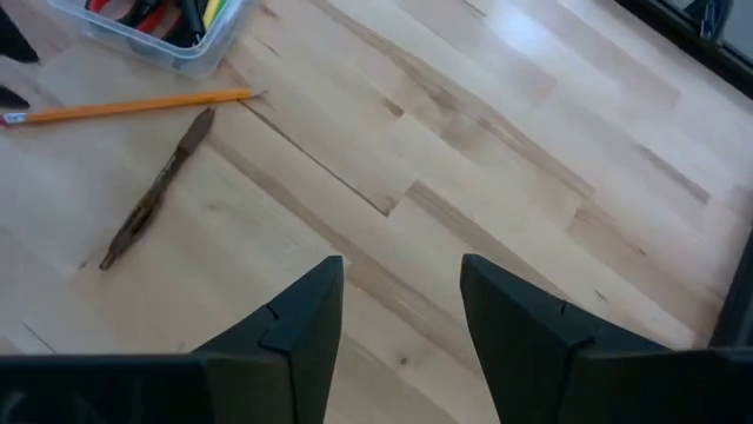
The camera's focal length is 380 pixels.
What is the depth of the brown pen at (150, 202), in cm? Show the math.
Physical span ~ 14.1 cm
Edge pixels: (106, 268), (214, 110)
Span in pixels = sqrt((214 - 106)**2 + (268 - 110)**2) = 191 px
Distance = focal length * physical span / span in pixels = 380 * 14.1 / 191 = 28.1 cm
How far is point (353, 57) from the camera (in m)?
0.34
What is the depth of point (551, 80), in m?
0.37
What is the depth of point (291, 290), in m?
0.08
